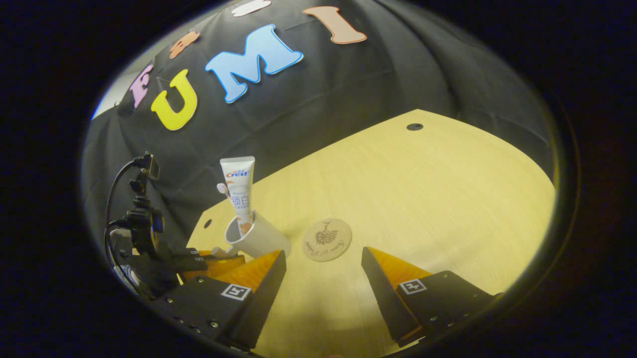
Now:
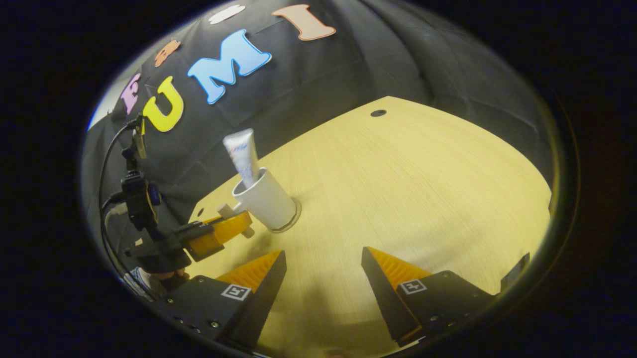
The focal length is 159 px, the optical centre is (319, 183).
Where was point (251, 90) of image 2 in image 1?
[276, 91]
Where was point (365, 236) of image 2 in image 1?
[435, 261]
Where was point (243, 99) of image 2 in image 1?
[266, 100]
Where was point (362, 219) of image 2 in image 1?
[429, 242]
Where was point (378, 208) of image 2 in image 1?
[444, 229]
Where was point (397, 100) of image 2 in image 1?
[427, 113]
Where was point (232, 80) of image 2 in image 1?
[256, 78]
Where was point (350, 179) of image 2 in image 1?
[405, 197]
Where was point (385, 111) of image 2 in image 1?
[421, 125]
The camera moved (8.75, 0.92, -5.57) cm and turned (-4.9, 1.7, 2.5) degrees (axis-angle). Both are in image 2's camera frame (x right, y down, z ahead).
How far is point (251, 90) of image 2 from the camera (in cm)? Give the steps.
In image 1: (276, 91)
Lens distortion: too large to triangulate
Depth by eye ≈ 49.7 cm
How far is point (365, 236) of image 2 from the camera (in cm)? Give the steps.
In image 1: (435, 261)
Lens distortion: too large to triangulate
Depth by eye ≈ 21.4 cm
